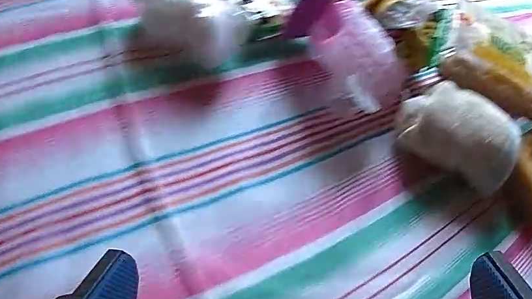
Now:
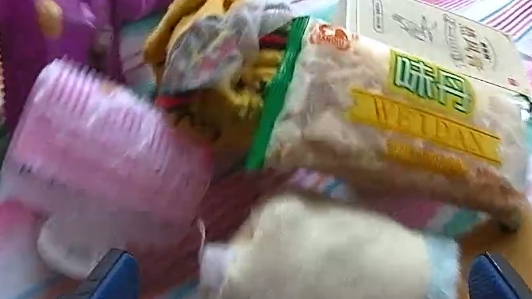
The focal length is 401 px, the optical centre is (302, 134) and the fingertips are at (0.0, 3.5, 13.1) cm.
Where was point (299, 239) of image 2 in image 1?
[455, 95]
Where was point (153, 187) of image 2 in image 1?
[388, 71]
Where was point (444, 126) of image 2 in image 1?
[513, 67]
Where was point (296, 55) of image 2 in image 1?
[447, 24]
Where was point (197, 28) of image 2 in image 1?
[402, 2]
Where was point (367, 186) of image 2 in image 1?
[479, 87]
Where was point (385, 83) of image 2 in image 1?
[488, 43]
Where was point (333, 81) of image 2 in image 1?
[466, 37]
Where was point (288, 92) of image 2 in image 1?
[447, 39]
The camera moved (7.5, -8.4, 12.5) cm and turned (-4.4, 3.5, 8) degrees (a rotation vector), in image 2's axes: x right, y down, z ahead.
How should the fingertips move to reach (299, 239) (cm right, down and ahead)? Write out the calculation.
In image 1: (455, 95)
Lens distortion: small
With the camera's turn undone = (455, 95) rotated by (4.4, -3.5, -8) degrees = (420, 46)
Shift in y = 46 - 239 = -193 px
Pixels from centre = 46 - 134 = -88 px
Depth = (focal length × move down - pixels from centre × move ahead) / shift = (401 × (-8.4) - (-88) × 12.5) / (-193) = (-3368.4 - (-1100)) / (-193) = -2268.4 / (-193) = 11.8 cm
Right of the camera = (x - centre x) × depth / focal length = (299 - 302) × 11.8 / 401 = -0.1 cm
Down from the camera = (y - centre y) × depth / focal length = (239 - 134) × 11.8 / 401 = 3.1 cm
Offset = (right, down, depth) - fingertips = (-0.1, 3.1, 11.8) - (0.0, 3.5, 13.1) = (-0.1, -0.4, -1.3) cm
Is that point where the fingertips would close? yes
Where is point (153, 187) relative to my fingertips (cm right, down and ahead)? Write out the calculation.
In image 1: (388, 71)
Lens distortion: small
With the camera's turn undone = (388, 71) rotated by (4.4, -3.5, -8) degrees = (352, 30)
Shift in x = 352 - 153 = 199 px
Pixels from centre = 352 - 302 = 50 px
Depth = (focal length × move right - pixels from centre × move ahead) / shift = (401 × 7.5 - 50 × 12.5) / 199 = (3007.5 - 625) / 199 = 2382.5 / 199 = 12.0 cm
Right of the camera ≈ -4.7 cm
Down from the camera ≈ 1.7 cm
Offset = (right, down, depth) - fingertips = (-4.7, 1.7, 12.0) - (0.0, 3.5, 13.1) = (-4.7, -1.8, -1.1) cm
Is that point where the fingertips would close? no
